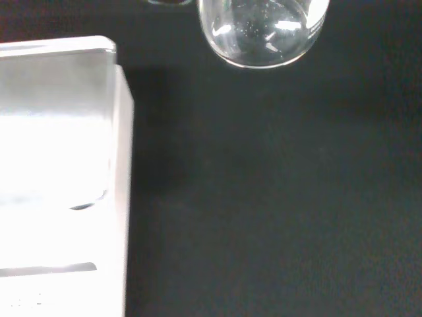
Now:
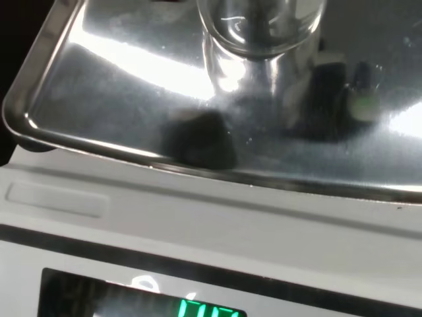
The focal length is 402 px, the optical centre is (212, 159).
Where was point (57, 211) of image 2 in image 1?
out of view
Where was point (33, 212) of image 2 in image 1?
out of view
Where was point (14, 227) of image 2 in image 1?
out of view
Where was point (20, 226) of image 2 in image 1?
out of view
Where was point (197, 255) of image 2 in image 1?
out of view
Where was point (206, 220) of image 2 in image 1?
out of view
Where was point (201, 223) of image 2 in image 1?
out of view
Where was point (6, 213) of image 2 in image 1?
out of view
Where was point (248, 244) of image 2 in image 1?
out of view
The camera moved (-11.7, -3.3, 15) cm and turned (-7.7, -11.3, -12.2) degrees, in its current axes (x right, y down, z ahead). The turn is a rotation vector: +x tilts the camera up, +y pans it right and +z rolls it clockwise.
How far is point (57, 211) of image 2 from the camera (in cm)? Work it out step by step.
In image 1: out of view, so can't triangulate
Depth by eye ≈ 14.7 cm
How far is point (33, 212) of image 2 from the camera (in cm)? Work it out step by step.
In image 1: out of view, so can't triangulate
Depth by eye ≈ 14.8 cm
